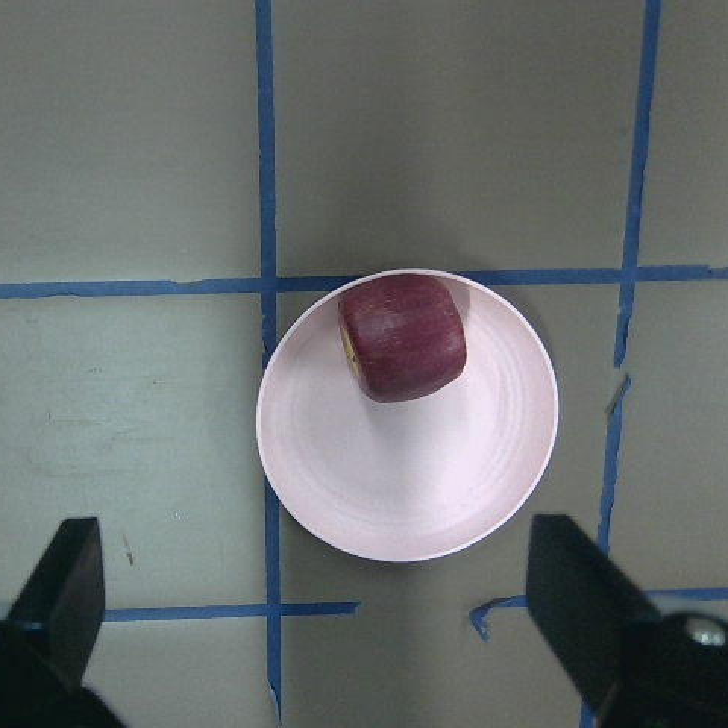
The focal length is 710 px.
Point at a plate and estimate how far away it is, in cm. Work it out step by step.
Pixel: (407, 481)
Endpoints: (257, 414), (557, 414)
Size in pixels = 557 - 257 = 300 px
Physical size ≈ 19.7 cm
Depth = focal length · physical size / size in pixels = 710 · 19.7 / 300 = 46.6 cm
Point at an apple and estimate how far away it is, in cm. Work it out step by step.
Pixel: (399, 322)
Endpoints: (386, 276), (420, 396)
Size in pixels = √((420 - 386)² + (396 - 276)²) = 125 px
Physical size ≈ 7.3 cm
Depth = focal length · physical size / size in pixels = 710 · 7.3 / 125 = 41.5 cm
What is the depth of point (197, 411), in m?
0.486
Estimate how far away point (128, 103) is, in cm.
44.4
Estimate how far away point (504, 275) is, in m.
0.472
